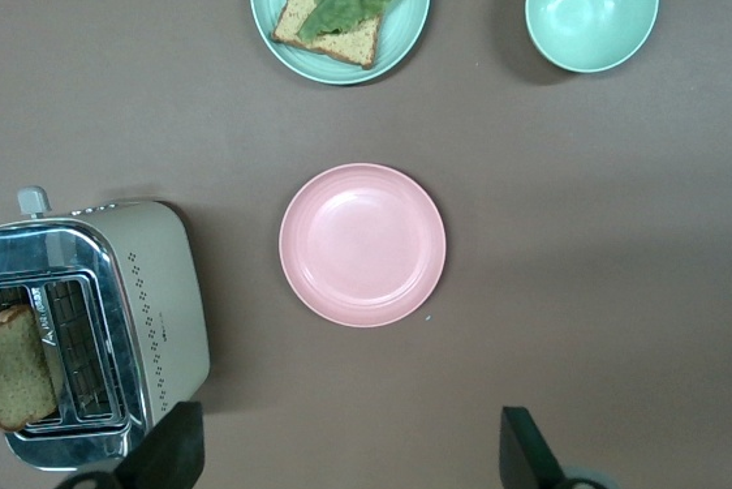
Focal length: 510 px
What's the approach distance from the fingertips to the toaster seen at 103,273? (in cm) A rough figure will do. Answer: 29 cm
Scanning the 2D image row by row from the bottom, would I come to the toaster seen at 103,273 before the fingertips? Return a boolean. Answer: False
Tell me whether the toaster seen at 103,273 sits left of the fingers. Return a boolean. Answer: True
